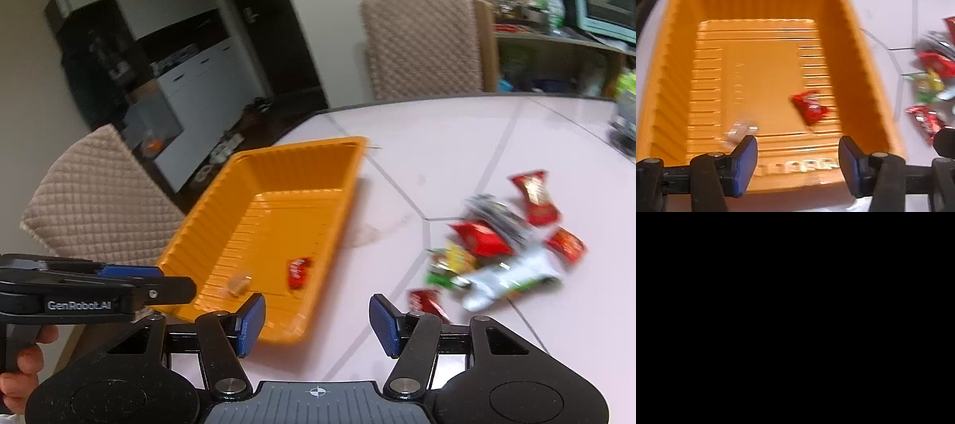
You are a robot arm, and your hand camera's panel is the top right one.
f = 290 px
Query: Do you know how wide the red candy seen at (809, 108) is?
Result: My estimate is 2.6 centimeters.
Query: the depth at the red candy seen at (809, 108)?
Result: It's 29.7 centimeters away.
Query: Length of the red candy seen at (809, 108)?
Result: Roughly 3.7 centimeters.
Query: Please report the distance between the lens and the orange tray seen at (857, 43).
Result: 29.8 centimeters or so.
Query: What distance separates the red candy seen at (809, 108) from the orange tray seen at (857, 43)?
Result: Best guess: 8.4 centimeters.
